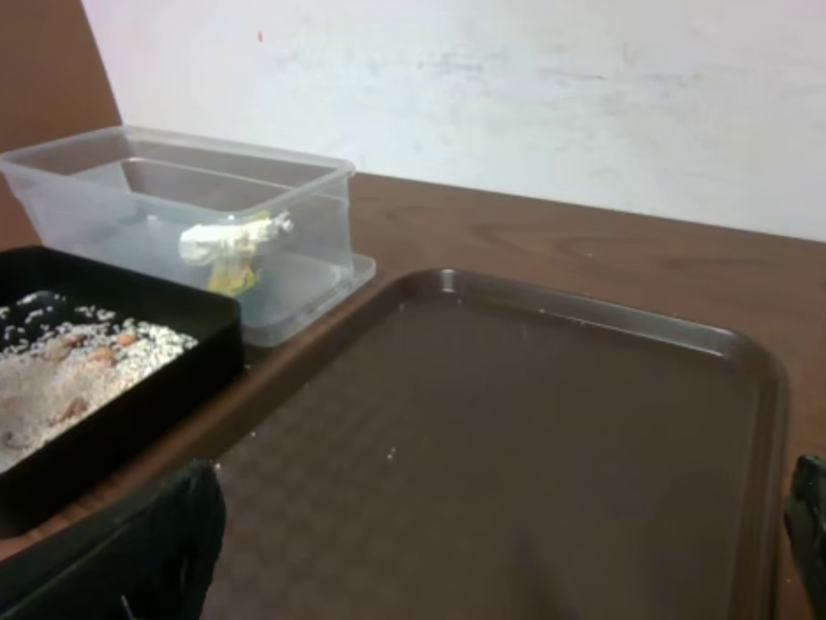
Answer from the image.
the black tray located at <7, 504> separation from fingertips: 30 centimetres
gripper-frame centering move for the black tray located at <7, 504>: left: 24 centimetres / down: 13 centimetres
